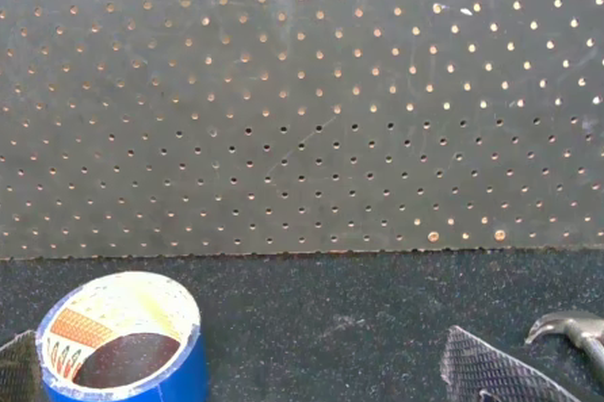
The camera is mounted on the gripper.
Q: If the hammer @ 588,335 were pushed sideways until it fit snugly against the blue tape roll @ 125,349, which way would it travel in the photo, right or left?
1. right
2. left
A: 2
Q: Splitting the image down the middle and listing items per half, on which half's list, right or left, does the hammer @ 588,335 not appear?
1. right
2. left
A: 2
